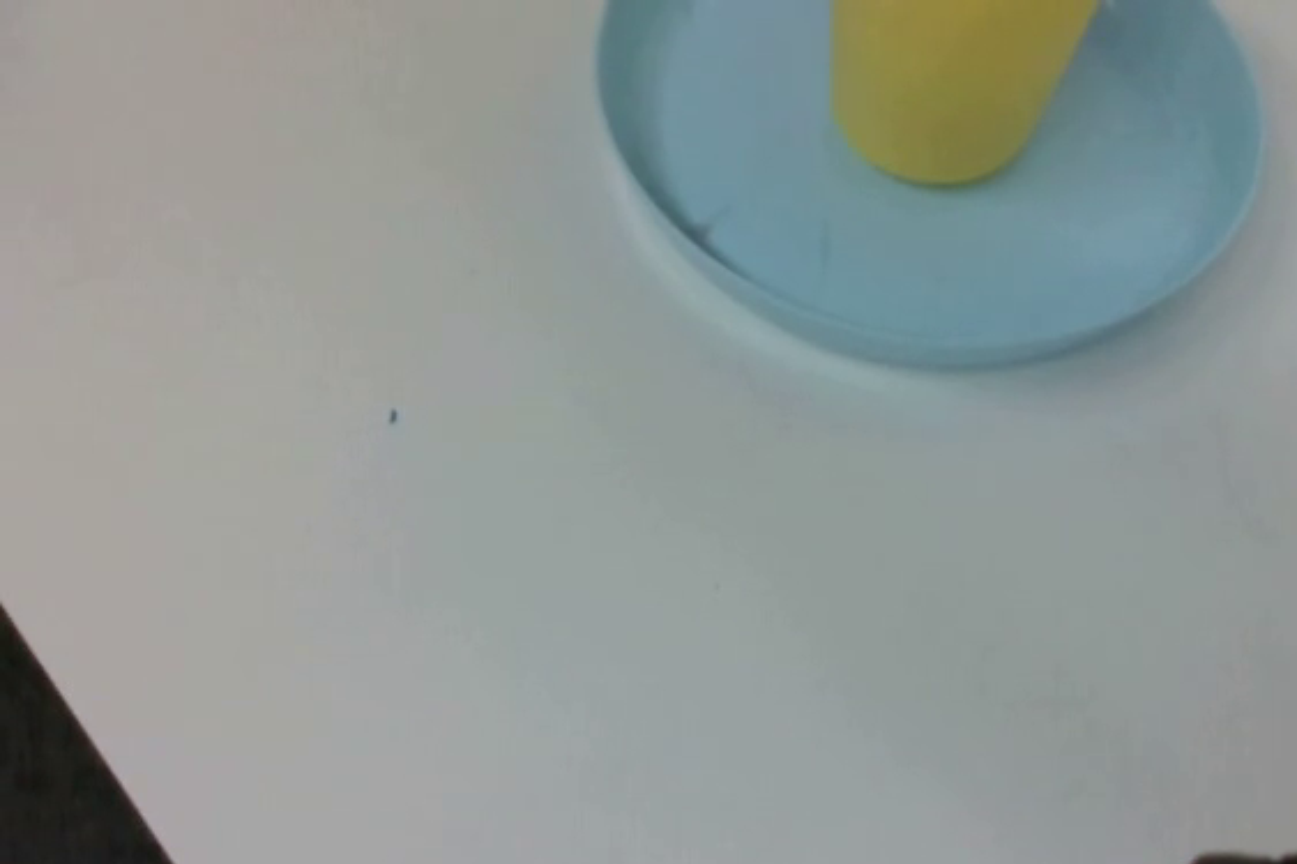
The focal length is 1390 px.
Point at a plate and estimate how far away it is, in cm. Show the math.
Pixel: (784, 229)
Edges: (639, 184), (1254, 184)
Span in pixels = 1254 - 639 = 615 px
Actual span ~ 16.4 cm
Depth = focal length * actual span / span in pixels = 1390 * 16.4 / 615 = 37.1 cm
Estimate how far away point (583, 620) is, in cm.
32.0
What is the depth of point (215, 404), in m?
0.341
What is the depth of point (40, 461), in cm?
33.2
